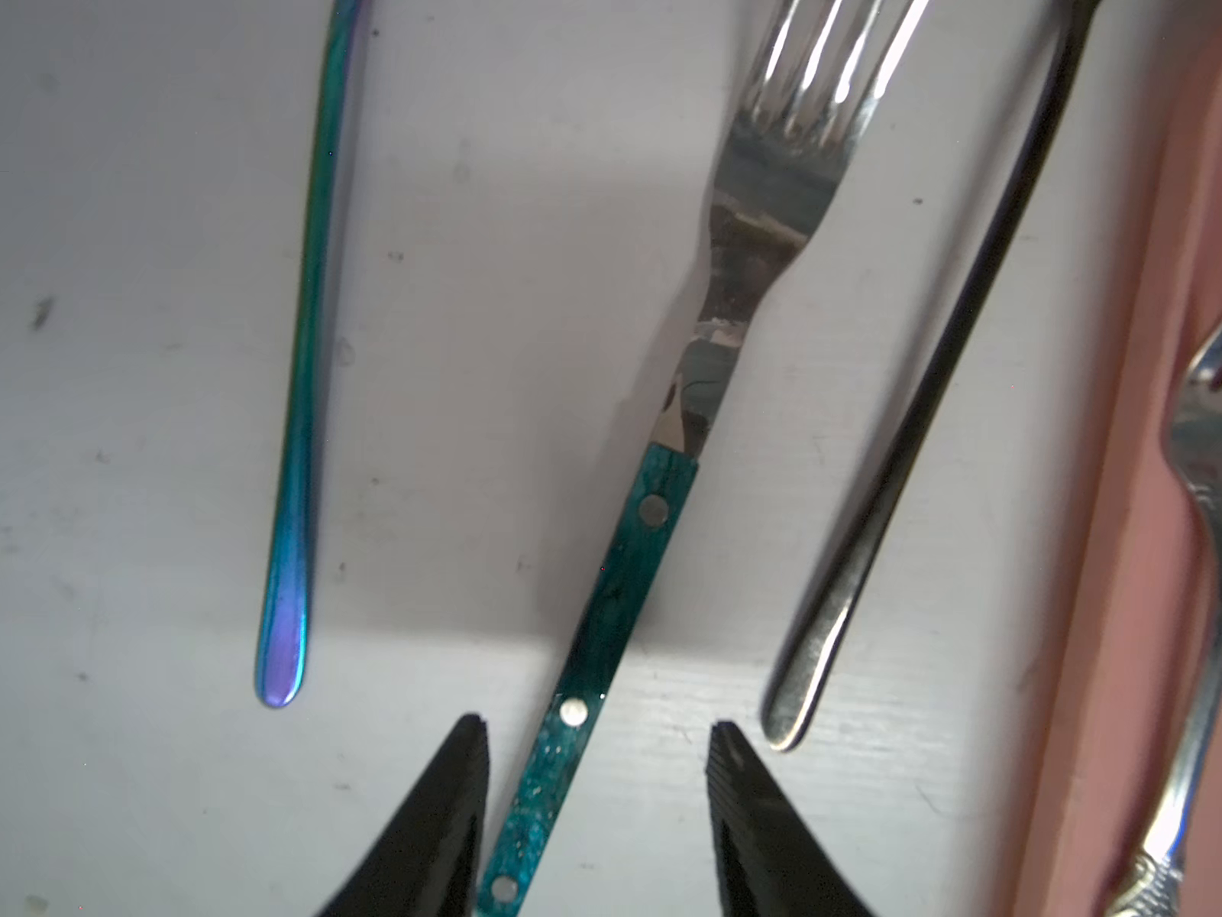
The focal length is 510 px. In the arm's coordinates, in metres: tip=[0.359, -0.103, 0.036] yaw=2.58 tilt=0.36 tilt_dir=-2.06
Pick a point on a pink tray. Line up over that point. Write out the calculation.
Pink tray: pixel (1112, 753)
Spot straight below the gripper: (605, 681)
Offset right in the picture ≈ 0.114 m
Offset up in the picture ≈ -0.016 m
Picture right, in the arm's axes = (cos(yaw), sin(yaw)) = (cos(2.58), sin(2.58)) = (-0.846, 0.533)
Picture up, in the arm's axes = (-sin(yaw), cos(yaw)) = (-0.533, -0.846)
Move = offset right × picture right + offset up × picture up = 0.114 × (-0.846, 0.533) + (-0.016) × (-0.533, -0.846) = (-0.088, 0.074) m
New position = tip + move = (0.359, -0.103) + (-0.088, 0.074) = (0.271, -0.029) m
Distance to move = √((-0.088)² + 0.074²) = 0.115 m
Lined up before moving (within 0.02 m)? 0.115 ≥ 0.02, so no
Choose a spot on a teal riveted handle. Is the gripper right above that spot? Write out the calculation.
Teal riveted handle: pixel (664, 479)
Spot straight below the gripper: (605, 681)
Offset right in the picture ≈ 0.013 m
Offset up in the picture ≈ 0.043 m
Picture right, in the arm's axes = (cos(yaw), sin(yaw)) = (cos(2.58), sin(2.58)) = (-0.846, 0.533)
Picture up, in the arm's axes = (-sin(yaw), cos(yaw)) = (-0.533, -0.846)
Move = offset right × picture right + offset up × picture up = 0.013 × (-0.846, 0.533) + 0.043 × (-0.533, -0.846) = (-0.034, -0.029) m
New position = tip + move = (0.359, -0.103) + (-0.034, -0.029) = (0.325, -0.132) m
Distance to move = √((-0.034)² + (-0.029)²) = 0.045 m
Lined up (within 0.02 m)? 0.045 ≥ 0.02, so no
